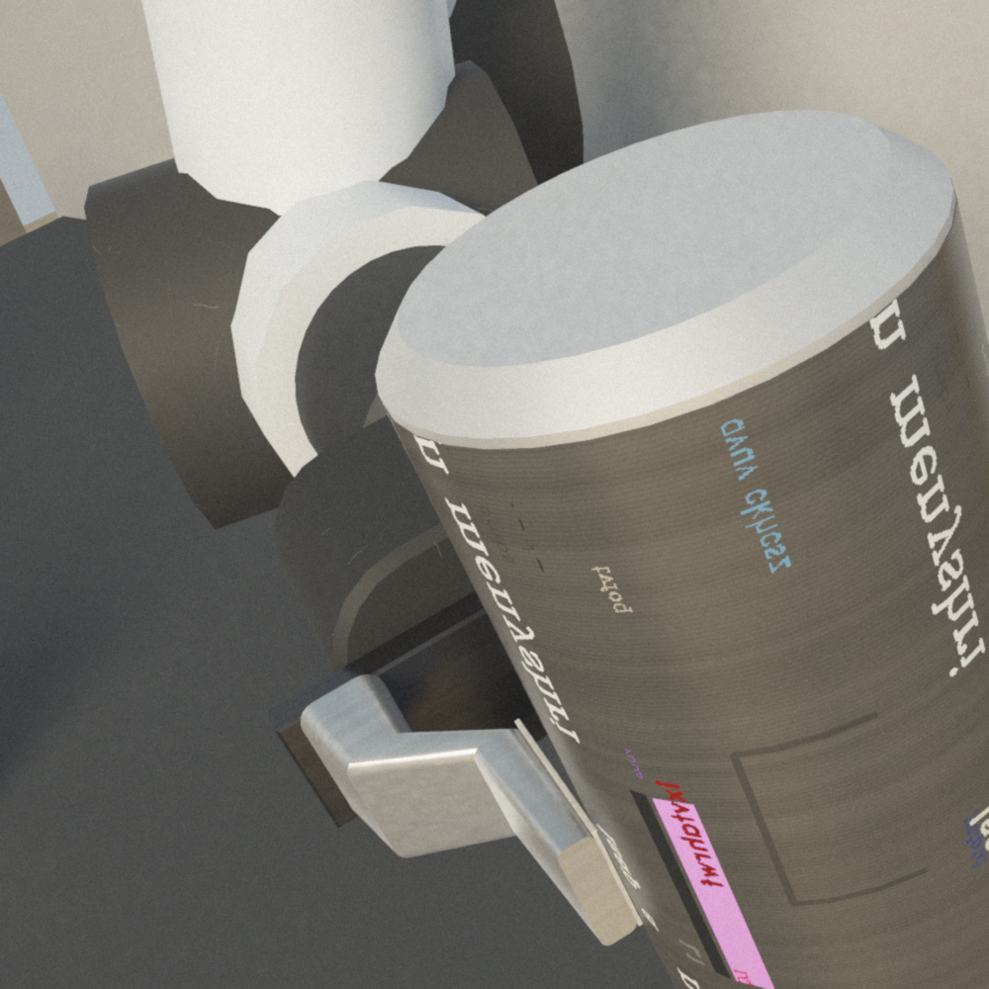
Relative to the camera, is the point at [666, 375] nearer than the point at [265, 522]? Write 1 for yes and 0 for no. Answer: 1
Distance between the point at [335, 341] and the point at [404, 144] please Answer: Around 73mm.
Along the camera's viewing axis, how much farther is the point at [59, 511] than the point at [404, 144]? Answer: The point at [59, 511] is farther by 354mm.
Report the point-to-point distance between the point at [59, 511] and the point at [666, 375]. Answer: The distance is about 603mm.
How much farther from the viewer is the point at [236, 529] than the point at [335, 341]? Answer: by 340mm
